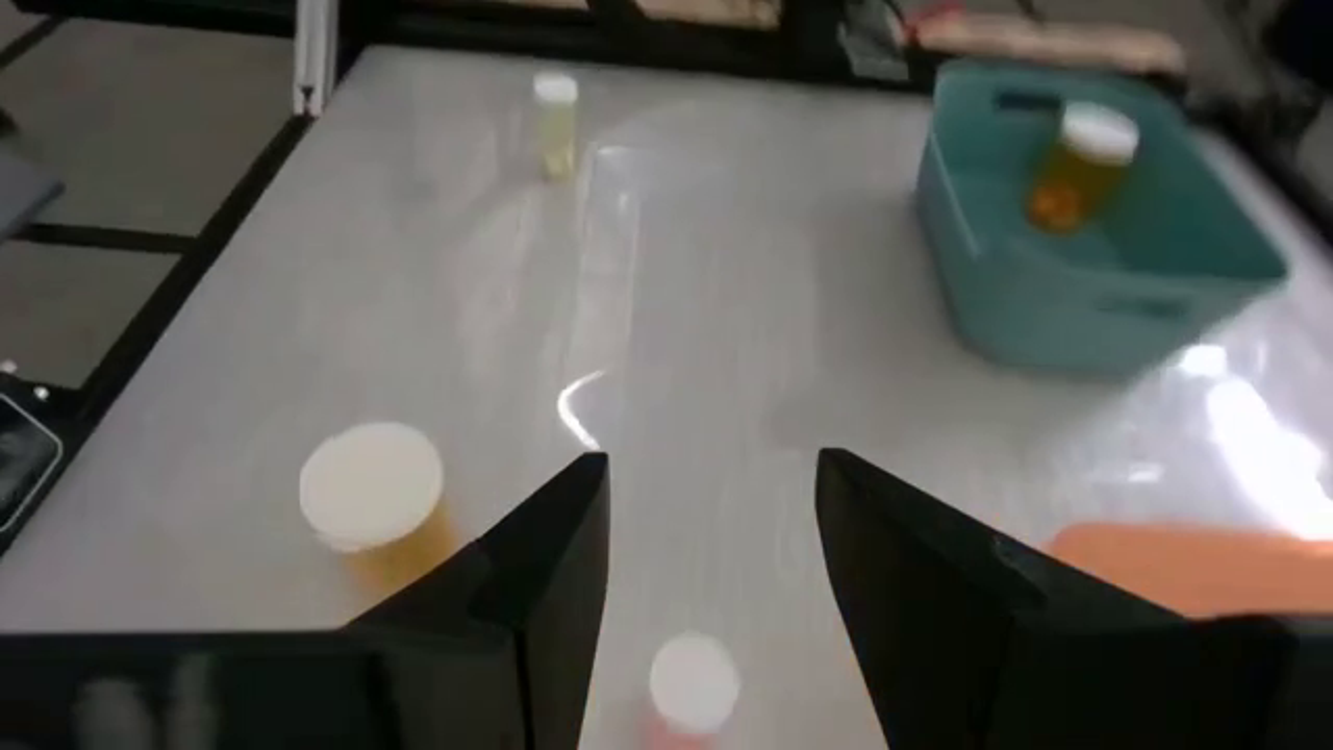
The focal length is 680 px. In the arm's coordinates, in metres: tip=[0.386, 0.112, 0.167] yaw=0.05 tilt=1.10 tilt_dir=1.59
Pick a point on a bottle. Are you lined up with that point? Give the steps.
Bottle: pixel (688, 684)
Spot straight below the gripper: (678, 698)
Error right in the picture ≈ 0.003 m
Error up in the picture ≈ 0.003 m
Picture right, in the arm's axes = (cos(yaw), sin(yaw)) = (cos(0.05), sin(0.05)) = (0.999, 0.050)
Picture up, in the arm's axes = (-sin(yaw), cos(yaw)) = (-0.050, 0.999)
Move = error right * picture right + error up * picture up = 0.003 * (0.999, 0.050) + 0.003 * (-0.050, 0.999) = (0.003, 0.003) m
Target = tip + move = (0.386, 0.112) + (0.003, 0.003) = (0.389, 0.115) m
Distance to move = sqrt(0.003^2 + 0.003^2) = 0.004 m
Lined up (within 0.02 m)? 0.004 < 0.02, so yes
